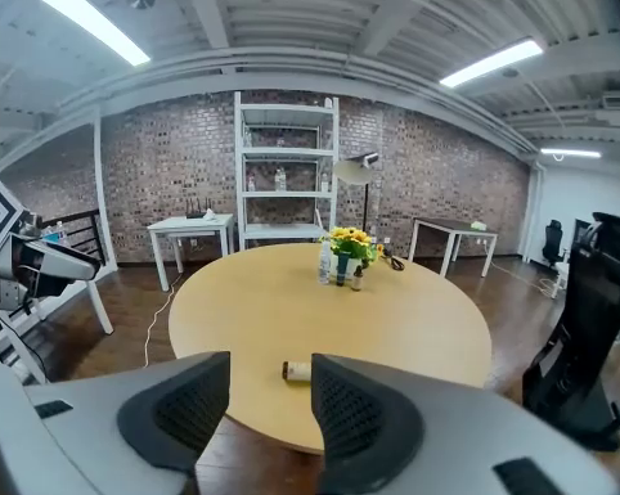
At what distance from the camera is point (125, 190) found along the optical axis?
6.415 ft

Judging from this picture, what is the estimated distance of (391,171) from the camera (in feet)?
8.95

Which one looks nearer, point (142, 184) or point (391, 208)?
point (142, 184)

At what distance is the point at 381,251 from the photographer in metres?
0.62

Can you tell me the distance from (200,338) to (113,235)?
10.617 feet

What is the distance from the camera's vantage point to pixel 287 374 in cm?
27.8

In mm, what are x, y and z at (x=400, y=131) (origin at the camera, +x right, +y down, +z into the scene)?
(1380, -1692, 2593)

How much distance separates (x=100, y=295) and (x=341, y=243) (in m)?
2.76

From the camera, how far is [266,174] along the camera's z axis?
237.1 centimetres

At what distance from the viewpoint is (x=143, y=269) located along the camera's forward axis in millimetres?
2216

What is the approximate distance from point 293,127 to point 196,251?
211.3 centimetres

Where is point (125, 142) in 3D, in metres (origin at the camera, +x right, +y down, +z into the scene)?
(-2.481, -1.550, 1.769)

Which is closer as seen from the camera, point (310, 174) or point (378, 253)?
point (378, 253)

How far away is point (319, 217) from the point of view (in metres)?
2.54

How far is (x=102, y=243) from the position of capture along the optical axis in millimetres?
1935

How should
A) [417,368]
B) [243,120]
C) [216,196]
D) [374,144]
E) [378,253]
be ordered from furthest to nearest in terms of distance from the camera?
[374,144]
[216,196]
[243,120]
[378,253]
[417,368]

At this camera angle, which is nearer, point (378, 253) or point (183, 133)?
point (378, 253)

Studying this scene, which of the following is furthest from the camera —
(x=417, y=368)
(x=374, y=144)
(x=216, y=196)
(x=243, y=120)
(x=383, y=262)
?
(x=374, y=144)

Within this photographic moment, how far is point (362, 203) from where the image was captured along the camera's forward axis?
276.3cm

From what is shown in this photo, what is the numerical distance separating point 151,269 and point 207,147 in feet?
6.33

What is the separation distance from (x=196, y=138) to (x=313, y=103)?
5.211 feet

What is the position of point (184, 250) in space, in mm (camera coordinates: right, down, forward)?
(-1752, 22, 2364)

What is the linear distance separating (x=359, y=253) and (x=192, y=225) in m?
1.64
